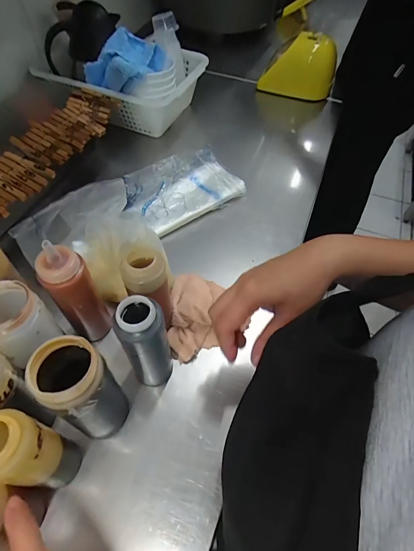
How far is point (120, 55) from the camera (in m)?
0.60
